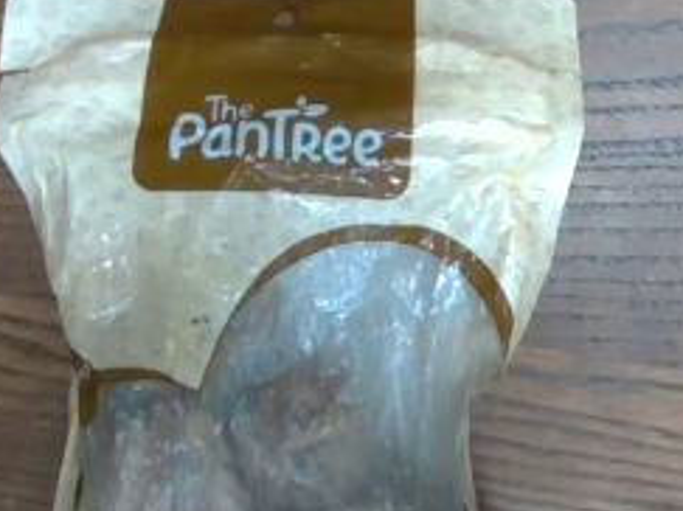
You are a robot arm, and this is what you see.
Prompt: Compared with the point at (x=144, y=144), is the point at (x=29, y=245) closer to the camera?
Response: nope

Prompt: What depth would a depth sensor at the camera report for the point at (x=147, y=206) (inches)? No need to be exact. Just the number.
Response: 9

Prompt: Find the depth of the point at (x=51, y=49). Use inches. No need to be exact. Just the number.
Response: 10

